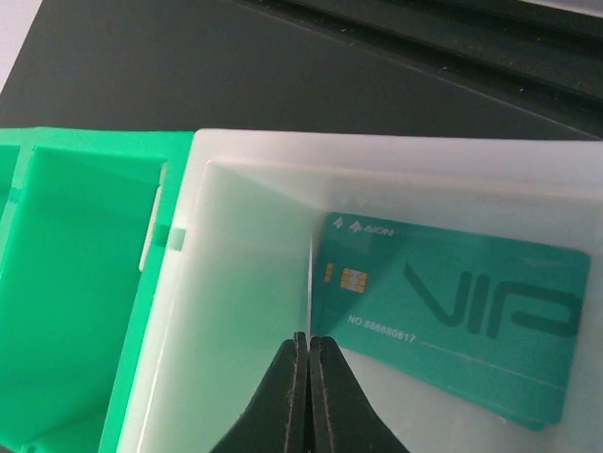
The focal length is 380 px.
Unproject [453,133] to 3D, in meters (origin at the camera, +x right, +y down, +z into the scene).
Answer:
(0.062, -0.038, 0.157)

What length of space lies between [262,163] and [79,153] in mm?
101

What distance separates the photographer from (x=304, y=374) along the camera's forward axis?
7.6 cm

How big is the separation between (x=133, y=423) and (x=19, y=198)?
12.9 cm

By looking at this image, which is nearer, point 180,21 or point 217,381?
point 217,381

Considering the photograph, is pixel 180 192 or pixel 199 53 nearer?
pixel 180 192

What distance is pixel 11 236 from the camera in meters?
0.17

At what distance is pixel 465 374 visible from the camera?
0.427ft

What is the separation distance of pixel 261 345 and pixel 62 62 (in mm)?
384

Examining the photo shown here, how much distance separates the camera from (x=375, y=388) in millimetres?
148

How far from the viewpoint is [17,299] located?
0.18 m

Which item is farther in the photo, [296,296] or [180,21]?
[180,21]

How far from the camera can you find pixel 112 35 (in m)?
0.33

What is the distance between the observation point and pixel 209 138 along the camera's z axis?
4.49 inches

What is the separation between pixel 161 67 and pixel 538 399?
29.3cm

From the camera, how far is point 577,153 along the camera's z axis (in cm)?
6.9

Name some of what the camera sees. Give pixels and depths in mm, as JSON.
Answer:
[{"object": "teal VIP card", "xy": [457, 313], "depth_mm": 134}, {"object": "white bin", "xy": [234, 284], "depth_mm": 122}]

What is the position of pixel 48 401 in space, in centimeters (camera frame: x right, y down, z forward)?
(-13.3, 9.2, 19.8)
